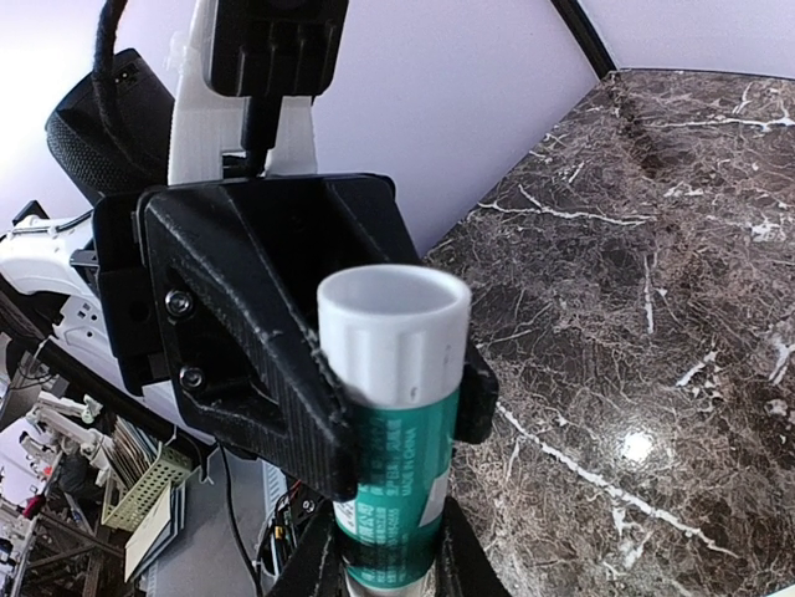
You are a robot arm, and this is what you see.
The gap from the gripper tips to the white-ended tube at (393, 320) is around 6.2 cm.
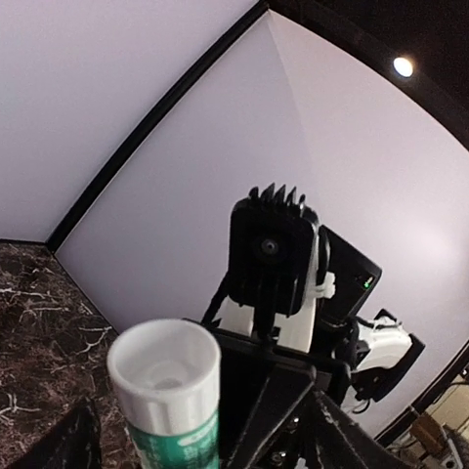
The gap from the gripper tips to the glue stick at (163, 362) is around 4.3 cm.
